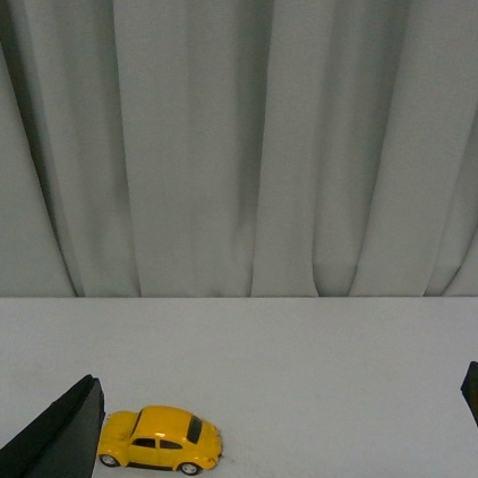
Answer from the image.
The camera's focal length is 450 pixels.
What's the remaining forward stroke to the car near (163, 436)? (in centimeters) 17.4 cm
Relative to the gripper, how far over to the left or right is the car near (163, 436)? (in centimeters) left by 6.1 cm
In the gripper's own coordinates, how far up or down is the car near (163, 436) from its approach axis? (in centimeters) down by 22.3 cm
